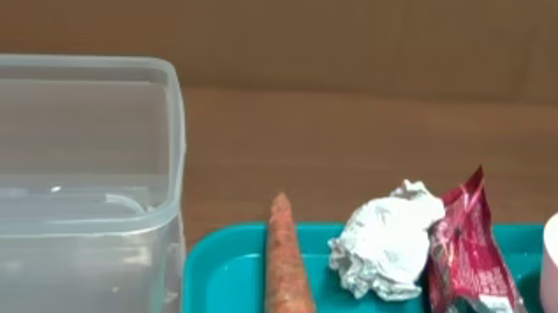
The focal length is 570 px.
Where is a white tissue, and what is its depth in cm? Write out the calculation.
Position in the image: (377, 259)
Edge pixels: (345, 227), (426, 251)
Apparent span = sqrt((426 - 345)^2 + (251 - 227)^2) = 84 px
True span: about 5.0 cm
Distance from the camera = focal length * true span / apparent span = 570 * 5.0 / 84 = 33.9 cm
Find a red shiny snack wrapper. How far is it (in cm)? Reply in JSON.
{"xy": [470, 280], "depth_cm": 33.7}
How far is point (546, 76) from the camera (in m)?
0.629
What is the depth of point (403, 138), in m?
0.545
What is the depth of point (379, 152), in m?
0.517
